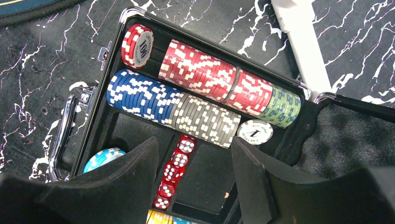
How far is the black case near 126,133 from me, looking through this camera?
233 mm
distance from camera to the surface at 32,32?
206 mm
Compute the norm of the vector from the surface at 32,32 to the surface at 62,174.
160 mm
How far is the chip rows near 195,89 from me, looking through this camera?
195 mm
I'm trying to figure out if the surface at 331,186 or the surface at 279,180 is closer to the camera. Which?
the surface at 331,186
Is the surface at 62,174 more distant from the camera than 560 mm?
no
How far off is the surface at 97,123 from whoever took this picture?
193 mm
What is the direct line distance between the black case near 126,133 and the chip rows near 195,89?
100 mm
